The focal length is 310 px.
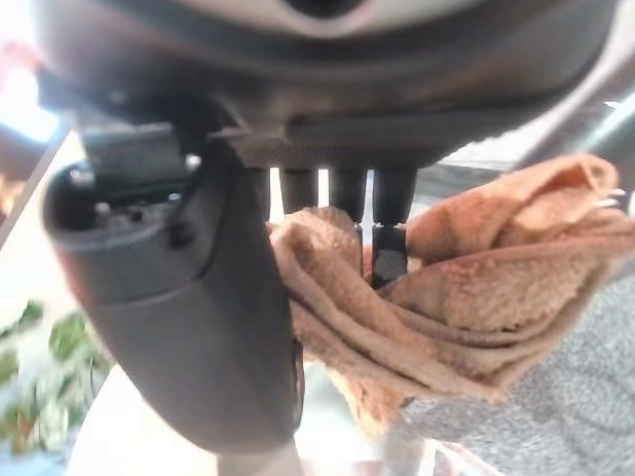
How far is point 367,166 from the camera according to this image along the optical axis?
3.28 inches

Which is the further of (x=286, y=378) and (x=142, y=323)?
(x=286, y=378)

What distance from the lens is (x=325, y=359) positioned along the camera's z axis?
0.287 ft

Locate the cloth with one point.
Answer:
[476,285]

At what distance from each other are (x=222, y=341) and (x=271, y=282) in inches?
0.64

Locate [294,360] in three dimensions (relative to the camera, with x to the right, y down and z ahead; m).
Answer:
(-0.006, 0.033, 0.082)

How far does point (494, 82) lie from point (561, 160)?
0.06m

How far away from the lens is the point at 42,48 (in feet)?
0.14

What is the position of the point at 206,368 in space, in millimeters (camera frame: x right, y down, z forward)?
(-22, 26, 62)

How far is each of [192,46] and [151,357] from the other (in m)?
0.05

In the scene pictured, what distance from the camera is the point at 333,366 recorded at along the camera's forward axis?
88 millimetres

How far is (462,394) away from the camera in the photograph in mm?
88

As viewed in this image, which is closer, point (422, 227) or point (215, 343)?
point (215, 343)

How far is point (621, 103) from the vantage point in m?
0.15

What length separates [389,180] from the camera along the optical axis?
0.11 m

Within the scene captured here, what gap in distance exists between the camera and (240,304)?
0.203 feet

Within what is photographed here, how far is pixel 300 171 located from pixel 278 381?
0.07 metres
